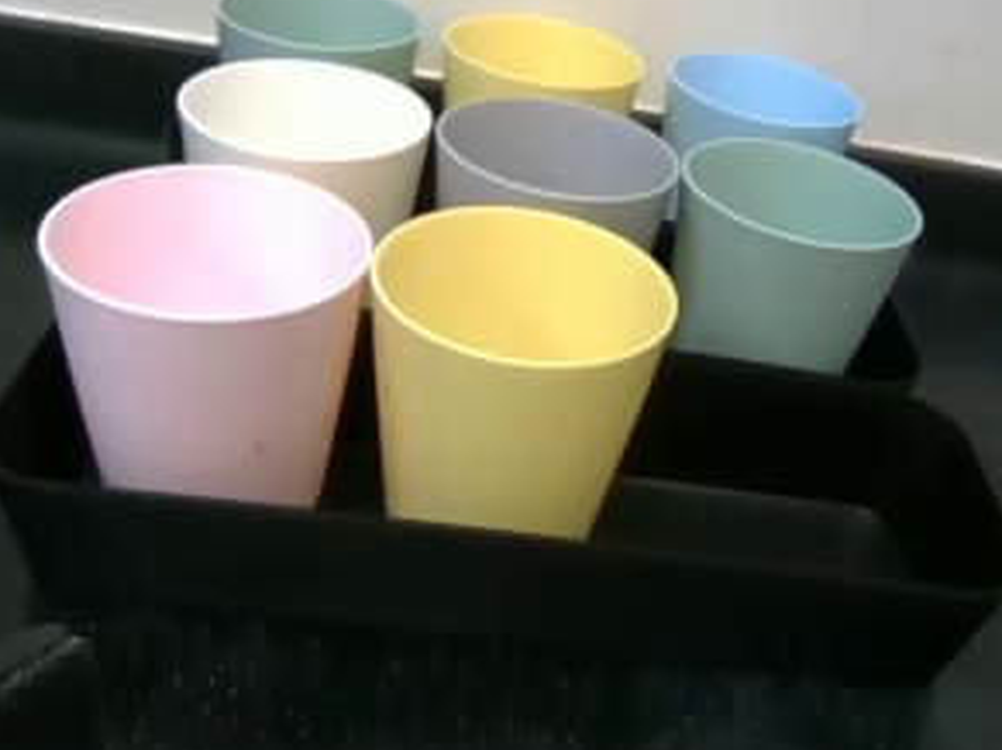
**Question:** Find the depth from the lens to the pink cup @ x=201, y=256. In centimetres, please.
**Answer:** 29.4 centimetres

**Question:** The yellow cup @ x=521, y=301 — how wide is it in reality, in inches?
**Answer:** 2.5 inches

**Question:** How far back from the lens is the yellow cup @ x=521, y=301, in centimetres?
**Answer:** 30.6 centimetres

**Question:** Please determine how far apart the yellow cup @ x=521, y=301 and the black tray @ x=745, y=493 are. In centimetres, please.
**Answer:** 10.2 centimetres

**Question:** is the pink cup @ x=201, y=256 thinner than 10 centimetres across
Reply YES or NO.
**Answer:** YES

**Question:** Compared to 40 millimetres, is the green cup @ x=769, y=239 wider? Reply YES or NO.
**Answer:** YES

